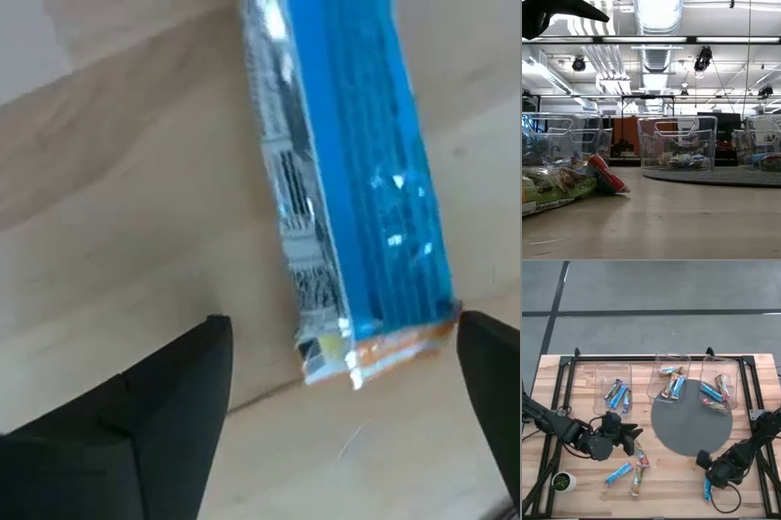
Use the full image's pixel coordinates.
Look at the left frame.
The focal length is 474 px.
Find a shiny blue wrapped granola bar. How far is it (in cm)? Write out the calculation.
Location: (350, 202)
Opposite edges: (276, 199), (430, 170)
Size in pixels = sqrt((430 - 276)**2 + (199 - 170)**2) = 157 px
Real size ~ 3.0 cm
Distance = focal length * real size / size in pixels = 474 * 3.0 / 157 = 9.1 cm
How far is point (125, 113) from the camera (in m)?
0.098
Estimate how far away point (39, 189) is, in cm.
9.8
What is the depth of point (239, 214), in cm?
10.5
